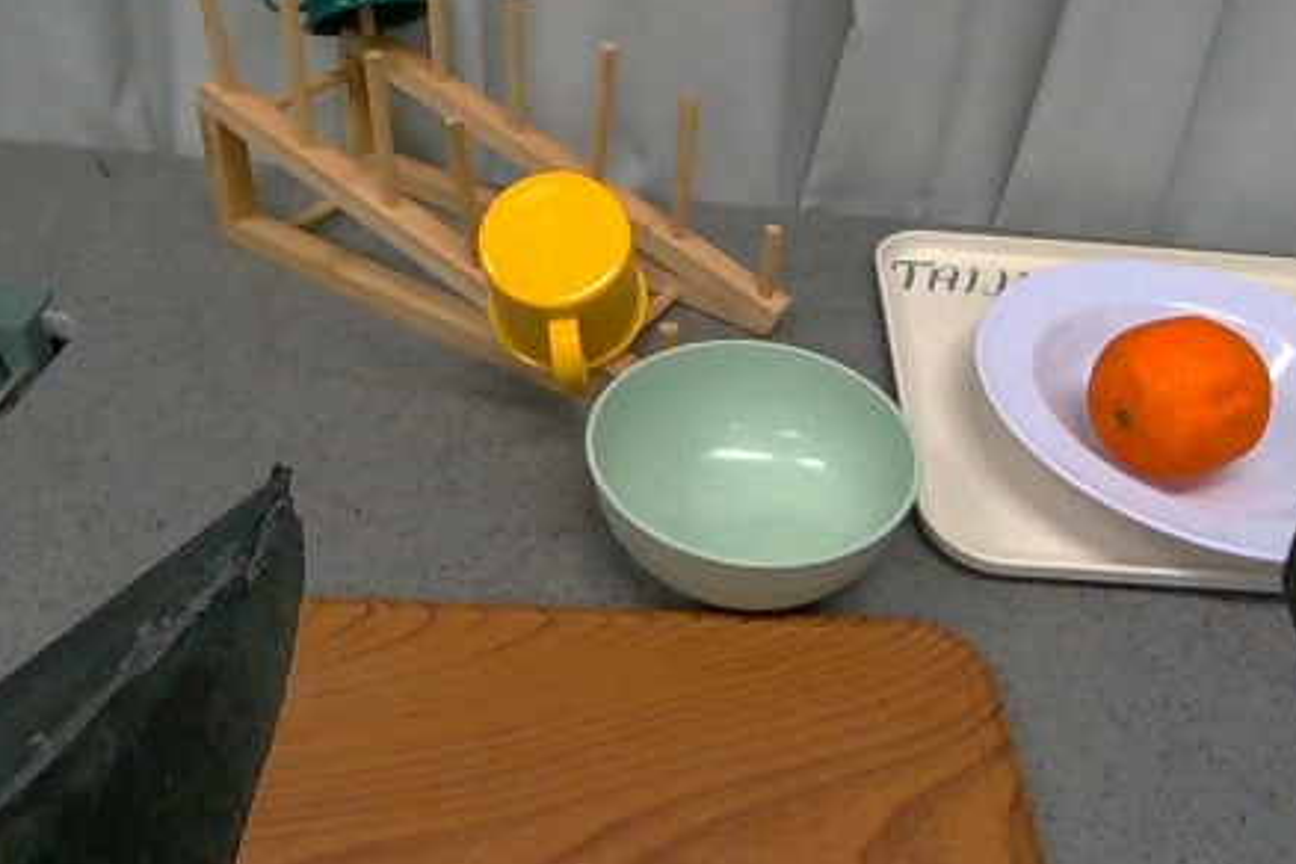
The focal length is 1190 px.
To end up at the cup rack at (x=235, y=110), should the orange at (x=1182, y=392) be nudged left or right? -> left
The gripper's maximum opening is 180 millimetres. Is the orange at (x=1182, y=392) narrow enough to go between the fingers? Return a boolean. -> true
The wooden board at (x=522, y=800) is the target. Which way does the orange at (x=1182, y=392) have to move in the image to reach it, right or left? -> left
Picture-wise, does getting the cup rack at (x=235, y=110) to the wooden board at (x=522, y=800) require moving it down or up? -> down
Looking at the cup rack at (x=235, y=110), would the wooden board at (x=522, y=800) have to come closer to the camera or go farther from it to end up there? -> farther
